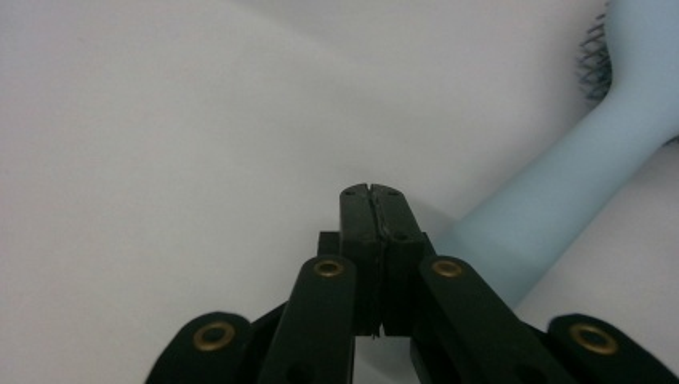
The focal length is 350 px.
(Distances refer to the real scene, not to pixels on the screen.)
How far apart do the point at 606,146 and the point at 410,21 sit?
9.1cm

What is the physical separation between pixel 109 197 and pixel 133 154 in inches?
0.76

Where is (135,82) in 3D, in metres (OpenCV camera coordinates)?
(-0.089, -0.048, 0.151)

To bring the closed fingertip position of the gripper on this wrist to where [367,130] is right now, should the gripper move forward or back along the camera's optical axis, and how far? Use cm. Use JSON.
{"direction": "forward", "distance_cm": 2.4}

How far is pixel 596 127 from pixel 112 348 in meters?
0.176

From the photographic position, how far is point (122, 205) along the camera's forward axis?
13.3 centimetres

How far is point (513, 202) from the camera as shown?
0.111 m

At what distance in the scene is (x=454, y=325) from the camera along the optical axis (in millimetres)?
53

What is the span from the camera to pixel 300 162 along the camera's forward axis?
13.4cm

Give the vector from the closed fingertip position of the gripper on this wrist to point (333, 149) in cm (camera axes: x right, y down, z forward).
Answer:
(-1.1, -2.3, 2.2)

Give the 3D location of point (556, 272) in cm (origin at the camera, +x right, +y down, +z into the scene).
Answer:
(7.3, 2.7, 11.5)

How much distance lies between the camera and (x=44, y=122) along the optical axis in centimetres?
14.7

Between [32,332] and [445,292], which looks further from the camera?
[32,332]

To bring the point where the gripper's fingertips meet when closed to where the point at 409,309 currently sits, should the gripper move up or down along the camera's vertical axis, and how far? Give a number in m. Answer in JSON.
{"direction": "down", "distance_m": 0.018}

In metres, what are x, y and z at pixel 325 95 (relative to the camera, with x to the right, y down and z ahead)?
(-0.005, -0.040, 0.143)

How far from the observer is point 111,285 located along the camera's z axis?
0.124 m

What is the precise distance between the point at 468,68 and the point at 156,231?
0.138 meters

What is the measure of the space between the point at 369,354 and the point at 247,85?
0.113 meters

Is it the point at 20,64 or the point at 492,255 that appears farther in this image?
the point at 20,64

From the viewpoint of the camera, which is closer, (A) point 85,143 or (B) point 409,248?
(B) point 409,248

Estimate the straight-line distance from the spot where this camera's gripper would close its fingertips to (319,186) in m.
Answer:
0.026

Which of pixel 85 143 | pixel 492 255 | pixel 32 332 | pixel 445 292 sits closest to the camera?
pixel 445 292

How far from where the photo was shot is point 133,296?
122mm

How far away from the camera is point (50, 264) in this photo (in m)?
0.127

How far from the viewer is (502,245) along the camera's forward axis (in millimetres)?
93

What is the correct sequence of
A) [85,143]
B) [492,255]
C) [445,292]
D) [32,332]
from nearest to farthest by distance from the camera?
[445,292]
[492,255]
[32,332]
[85,143]
